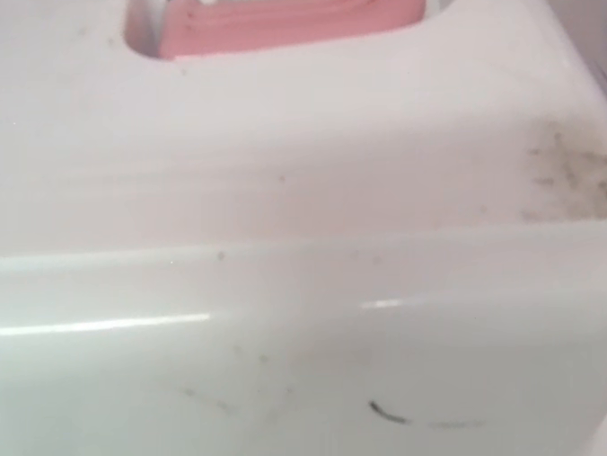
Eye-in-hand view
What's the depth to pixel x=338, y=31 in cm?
About 10.8 centimeters.
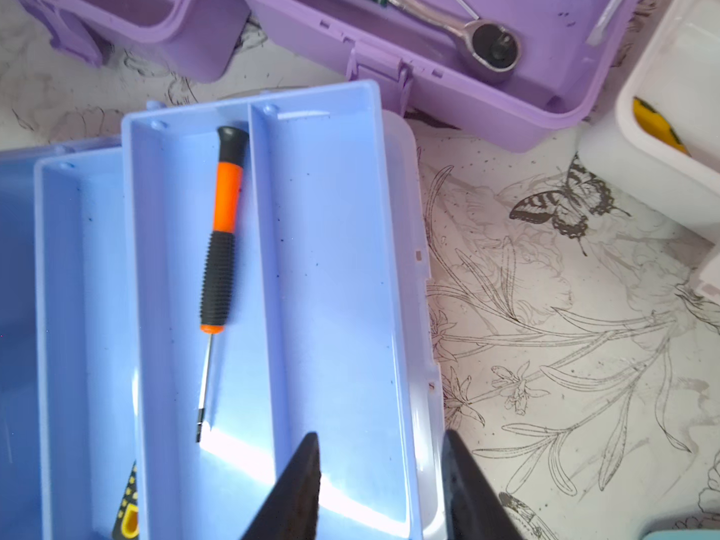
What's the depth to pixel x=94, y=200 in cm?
About 22.2 centimeters.
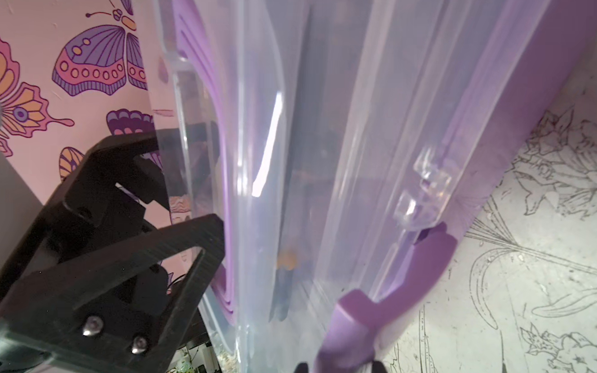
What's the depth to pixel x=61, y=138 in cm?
About 61.6 centimeters.
